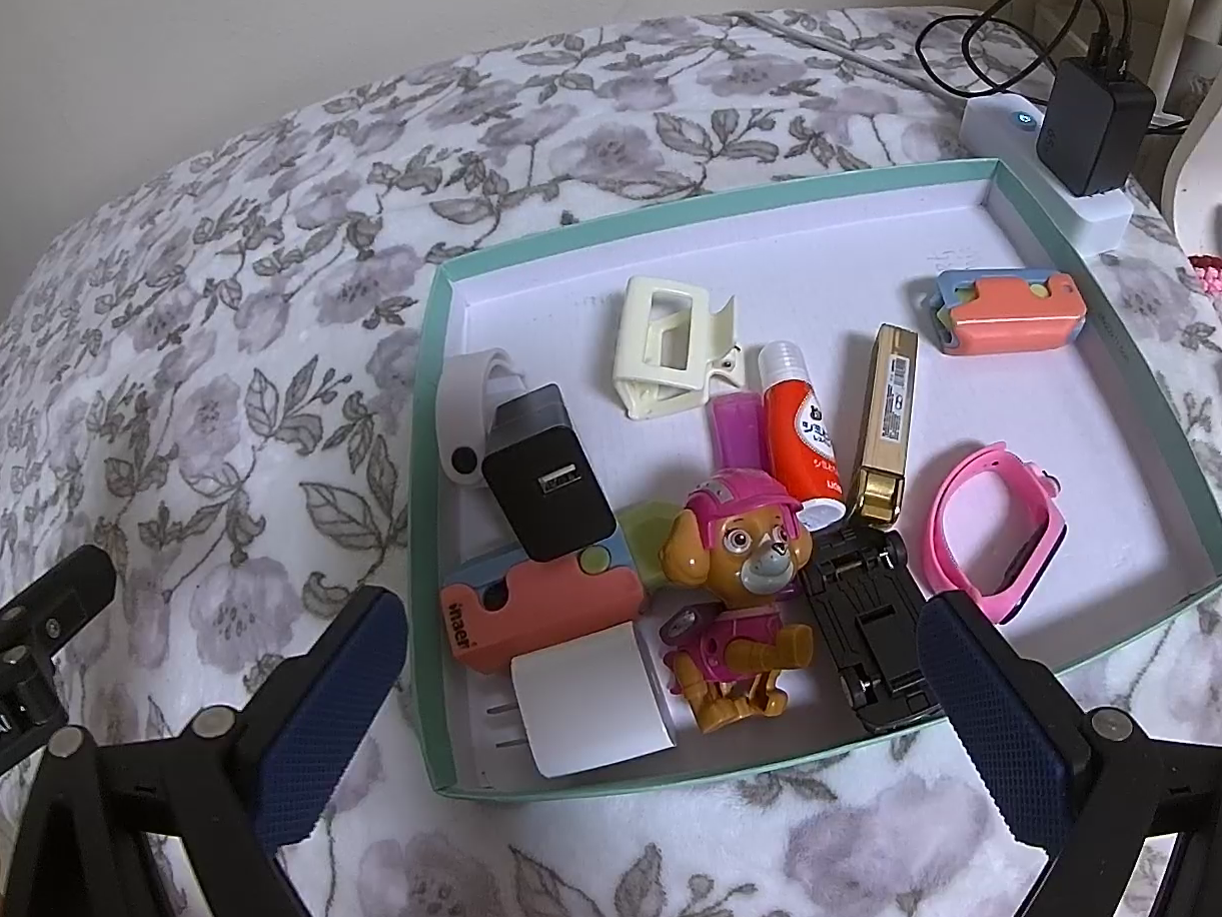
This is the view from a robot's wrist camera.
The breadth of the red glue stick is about 0.8 inches.
